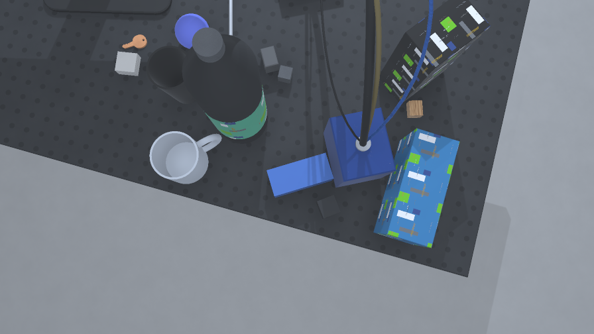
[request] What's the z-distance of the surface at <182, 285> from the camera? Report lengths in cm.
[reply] Roughly 129.8 centimetres
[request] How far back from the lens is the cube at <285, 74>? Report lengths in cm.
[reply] Roughly 71.6 centimetres
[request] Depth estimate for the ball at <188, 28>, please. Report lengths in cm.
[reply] Roughly 68.7 centimetres
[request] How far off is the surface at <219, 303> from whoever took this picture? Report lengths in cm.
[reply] Roughly 129.3 centimetres
